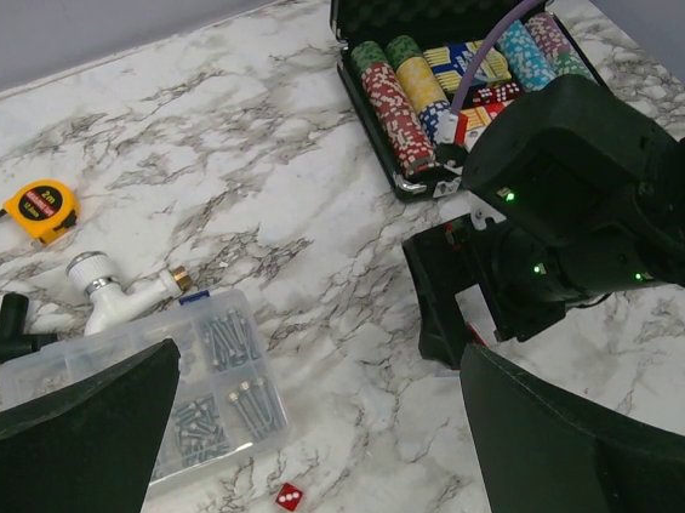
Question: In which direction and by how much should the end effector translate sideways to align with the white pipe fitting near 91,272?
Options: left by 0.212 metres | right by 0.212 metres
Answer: left by 0.212 metres

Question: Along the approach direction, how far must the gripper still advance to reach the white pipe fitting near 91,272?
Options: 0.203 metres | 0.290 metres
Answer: 0.203 metres

